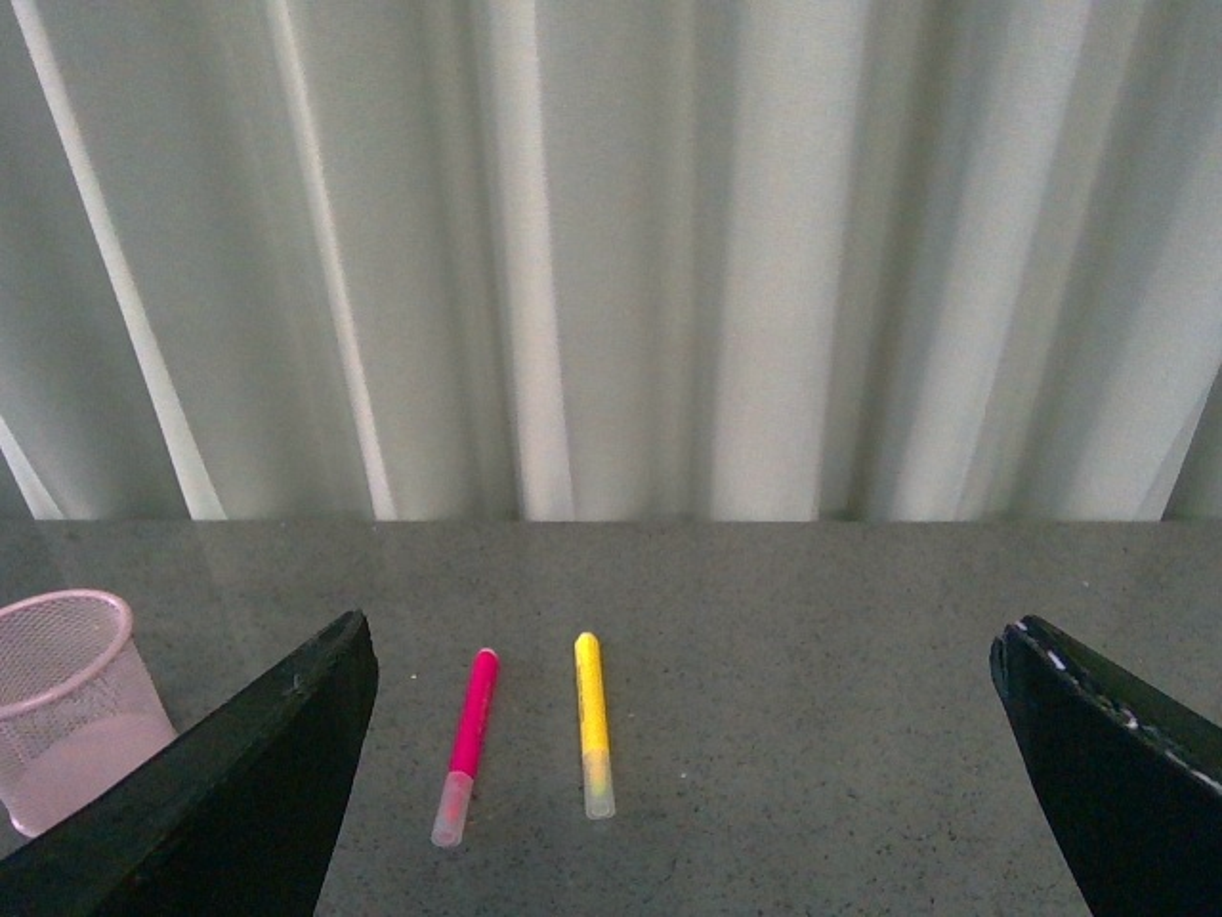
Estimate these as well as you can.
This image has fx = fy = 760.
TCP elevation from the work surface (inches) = 11.3
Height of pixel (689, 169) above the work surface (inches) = 11.1
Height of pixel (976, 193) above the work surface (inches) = 10.5
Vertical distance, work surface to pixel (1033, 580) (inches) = 0.0
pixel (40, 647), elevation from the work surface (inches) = 3.6
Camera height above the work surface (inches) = 14.0
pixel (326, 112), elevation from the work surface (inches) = 12.8
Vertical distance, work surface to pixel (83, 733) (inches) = 2.9
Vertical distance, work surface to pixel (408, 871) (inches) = 0.0
